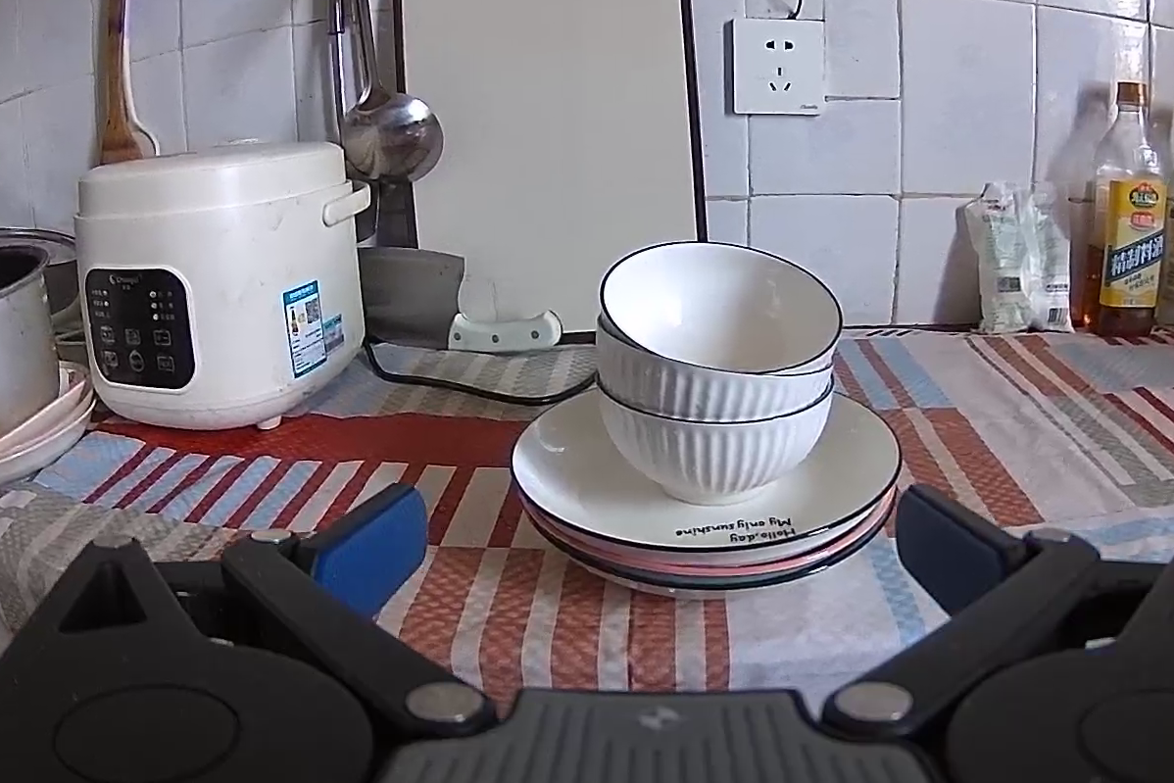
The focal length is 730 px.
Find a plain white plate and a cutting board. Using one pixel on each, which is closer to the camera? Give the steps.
Plain white plate: at (566, 468), depth ≈ 36.6 cm
Cutting board: at (550, 62), depth ≈ 61.9 cm
Comparison: 36.6 < 61.9
Closer: plain white plate
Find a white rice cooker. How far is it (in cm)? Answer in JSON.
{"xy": [218, 265], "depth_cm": 43.6}
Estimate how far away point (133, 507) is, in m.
0.383
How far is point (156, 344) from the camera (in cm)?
43.1
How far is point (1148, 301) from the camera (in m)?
0.624
